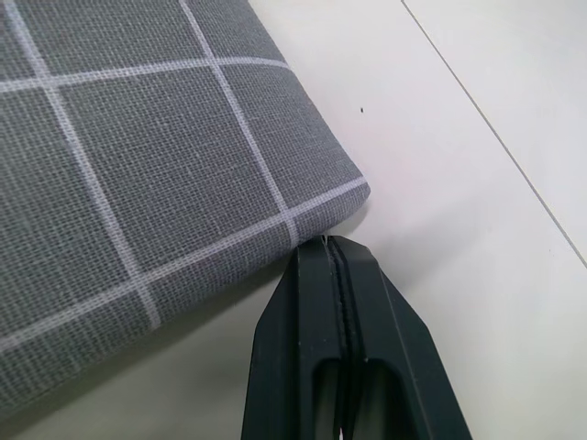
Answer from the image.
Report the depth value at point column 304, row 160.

Looks like 90 millimeters.

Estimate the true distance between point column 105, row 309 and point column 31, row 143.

About 33 millimeters apart.

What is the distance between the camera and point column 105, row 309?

Depth: 65 millimeters.

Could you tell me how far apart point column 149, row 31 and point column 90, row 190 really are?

41 millimeters or so.

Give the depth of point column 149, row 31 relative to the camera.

It's roughly 82 millimeters from the lens.

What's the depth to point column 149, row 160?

Close to 73 millimeters.

